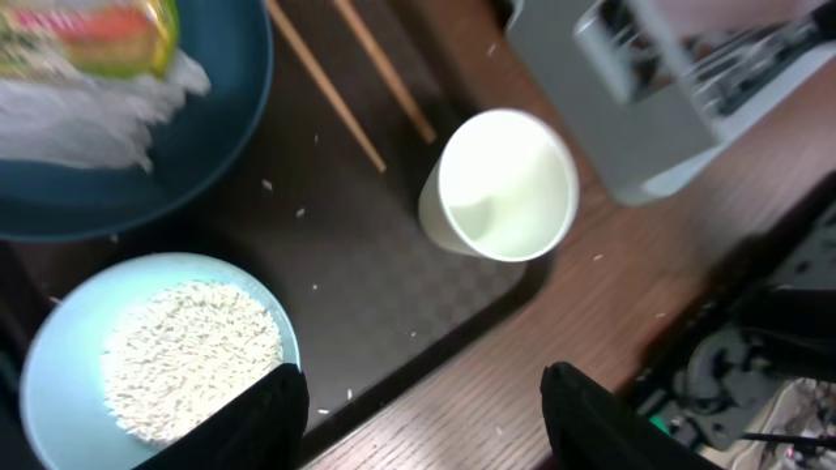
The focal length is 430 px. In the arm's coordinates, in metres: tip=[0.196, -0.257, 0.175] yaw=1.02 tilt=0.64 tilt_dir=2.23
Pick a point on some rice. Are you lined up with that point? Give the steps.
Rice: at (192, 345)
Going straight down, the gripper lands at: (345, 326)
Error right in the picture ~ -0.085 m
Error up in the picture ~ -0.009 m
Picture right, in the arm's axes = (cos(yaw), sin(yaw)) = (cos(1.02), sin(1.02)) = (0.523, 0.852)
Picture up, in the arm's axes = (-sin(yaw), cos(yaw)) = (-0.852, 0.523)
Move = error right * picture right + error up * picture up = -0.085 * (0.523, 0.852) + (-0.009) * (-0.852, 0.523) = (-0.037, -0.077) m
Target = tip + move = (0.196, -0.257) + (-0.037, -0.077) = (0.159, -0.334) m
Length of the move = sqrt((-0.037)**2 + (-0.077)**2) = 0.085 m
Lined up (within 0.02 m)? 0.085 >= 0.02, so no
